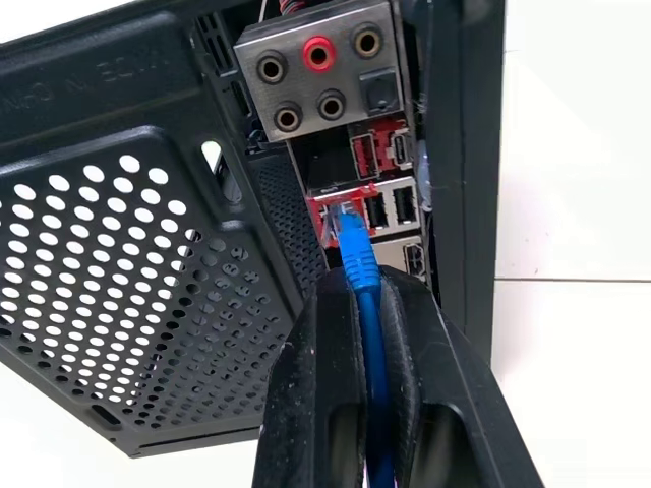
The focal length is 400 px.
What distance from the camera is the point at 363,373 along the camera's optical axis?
61 mm

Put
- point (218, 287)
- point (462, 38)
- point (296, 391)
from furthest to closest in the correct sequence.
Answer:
point (218, 287), point (462, 38), point (296, 391)

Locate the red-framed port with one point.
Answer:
(334, 210)

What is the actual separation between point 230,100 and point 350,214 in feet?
0.147

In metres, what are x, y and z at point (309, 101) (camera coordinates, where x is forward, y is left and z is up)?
(0.099, 0.003, 0.036)

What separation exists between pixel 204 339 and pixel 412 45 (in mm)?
121

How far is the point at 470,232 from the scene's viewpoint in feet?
0.414

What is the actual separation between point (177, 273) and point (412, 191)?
0.258 ft

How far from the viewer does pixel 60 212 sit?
11.3 cm

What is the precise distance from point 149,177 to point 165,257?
0.029 metres

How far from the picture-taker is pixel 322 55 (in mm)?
95

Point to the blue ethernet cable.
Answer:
(359, 259)

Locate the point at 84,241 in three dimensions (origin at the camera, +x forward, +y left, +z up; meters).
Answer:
(0.120, 0.071, 0.001)

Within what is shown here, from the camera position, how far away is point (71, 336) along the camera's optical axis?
0.485 feet

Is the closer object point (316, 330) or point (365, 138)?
point (316, 330)

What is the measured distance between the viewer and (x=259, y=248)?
0.414 ft

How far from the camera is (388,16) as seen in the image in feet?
0.293

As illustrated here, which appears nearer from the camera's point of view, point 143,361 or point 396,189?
point 396,189

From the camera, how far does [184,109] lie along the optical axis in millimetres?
99
